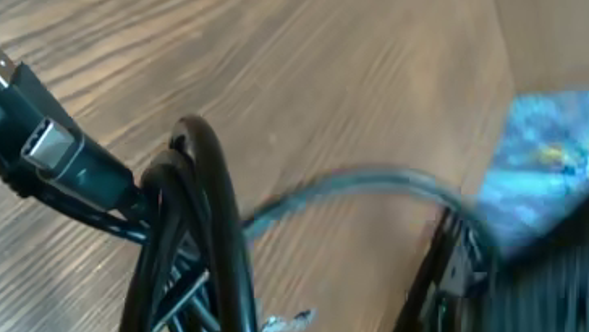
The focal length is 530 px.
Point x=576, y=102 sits 0.913 m from the camera.
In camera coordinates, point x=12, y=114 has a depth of 0.099 m.
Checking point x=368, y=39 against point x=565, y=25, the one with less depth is point x=368, y=39.
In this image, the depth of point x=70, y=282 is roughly 0.231 m.
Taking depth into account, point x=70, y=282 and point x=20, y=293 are 0.023 m apart.
